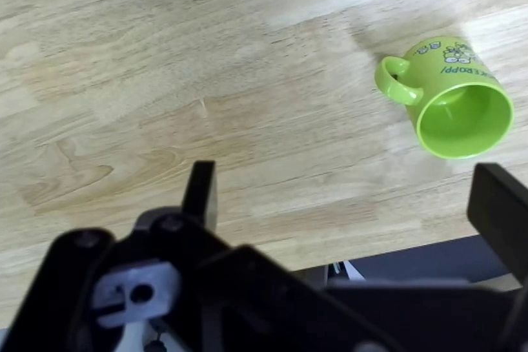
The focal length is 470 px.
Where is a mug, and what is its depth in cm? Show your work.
Location: (439, 81)
Edge pixels: (410, 48), (487, 149)
Size in the image = √((487 - 410)² + (149 - 48)²) = 127 px
Physical size ≈ 12.3 cm
Depth = focal length × physical size / size in the image = 470 × 12.3 / 127 = 45.5 cm
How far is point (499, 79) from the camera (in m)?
0.512
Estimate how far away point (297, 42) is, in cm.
49.3
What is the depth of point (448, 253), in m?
1.104
